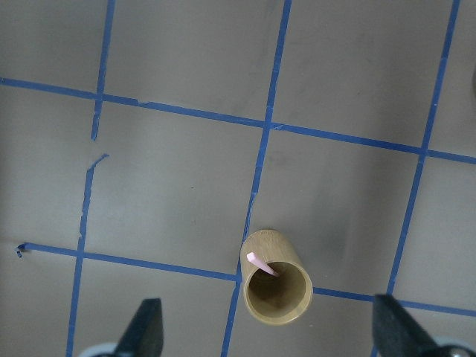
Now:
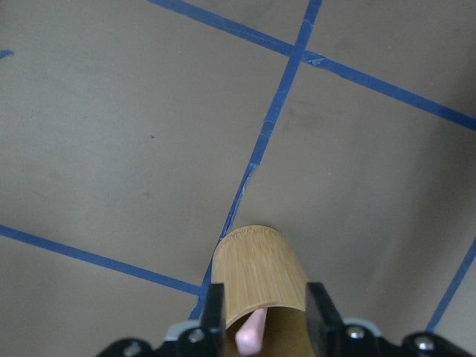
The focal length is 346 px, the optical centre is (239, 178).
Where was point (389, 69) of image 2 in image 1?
[323, 123]
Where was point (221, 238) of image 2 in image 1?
[243, 241]
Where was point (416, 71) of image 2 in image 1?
[339, 121]
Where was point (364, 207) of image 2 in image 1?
[328, 207]
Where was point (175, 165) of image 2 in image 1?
[207, 201]
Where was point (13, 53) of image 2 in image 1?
[108, 155]
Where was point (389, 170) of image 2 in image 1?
[337, 182]
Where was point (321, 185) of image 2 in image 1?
[298, 198]
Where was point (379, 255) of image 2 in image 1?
[345, 236]
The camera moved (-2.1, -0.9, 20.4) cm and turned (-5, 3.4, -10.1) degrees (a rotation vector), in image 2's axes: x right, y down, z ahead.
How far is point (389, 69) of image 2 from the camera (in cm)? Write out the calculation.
Same point in image 1: (323, 123)
Lens distortion: small
With the camera's turn undone = (323, 123) rotated by (5, -3.4, 10.1) degrees = (314, 107)
Disparity in x = 314 - 389 = -75 px
Pixels from centre = 314 - 239 = 75 px
Depth = (focal length * move right - pixels from centre * move ahead) / disparity = (346 * (-2.1) - 75 * 20.4) / (-75) = (-726.6 - 1530) / (-75) = -2256.6 / (-75) = 30.1 cm
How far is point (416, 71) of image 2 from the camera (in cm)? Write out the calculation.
Same point in image 1: (339, 121)
Lens distortion: small
With the camera's turn undone = (339, 121) rotated by (5, -3.4, 10.1) degrees = (330, 108)
Disparity in x = 330 - 416 = -86 px
Pixels from centre = 330 - 239 = 91 px
Depth = (focal length * move right - pixels from centre * move ahead) / disparity = (346 * (-2.1) - 91 * 20.4) / (-86) = (-726.6 - 1856.4) / (-86) = -2583 / (-86) = 30.0 cm
